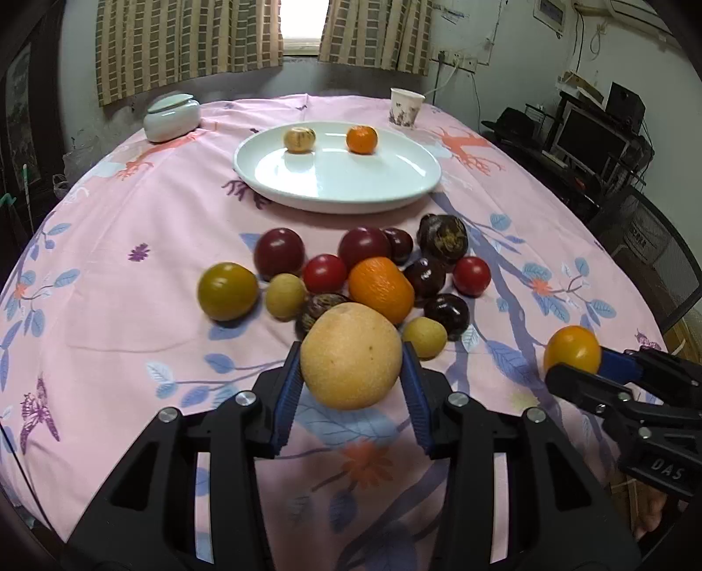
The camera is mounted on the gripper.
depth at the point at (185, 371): 13.7 cm
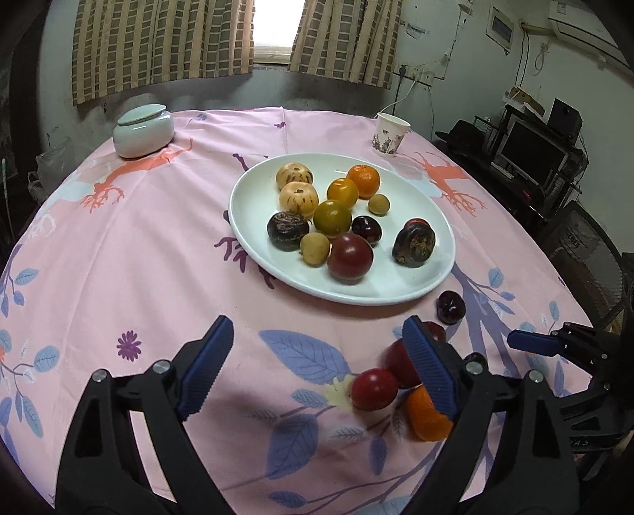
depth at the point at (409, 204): 31.7 cm
